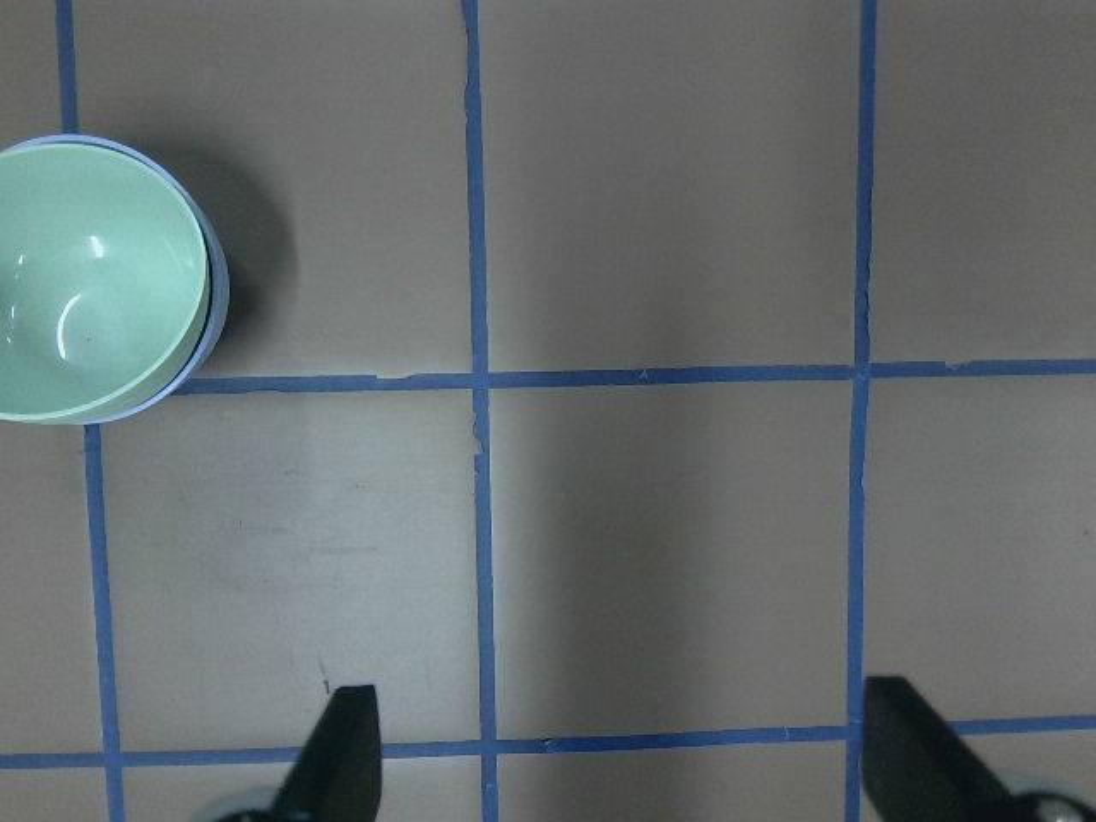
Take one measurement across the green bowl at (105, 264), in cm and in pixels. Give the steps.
Actual span: about 13.7 cm
Edges: (104, 148), (104, 416)
Span in pixels = 416 - 148 = 268 px
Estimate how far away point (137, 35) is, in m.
0.452
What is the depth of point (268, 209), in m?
0.472
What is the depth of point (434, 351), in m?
0.490
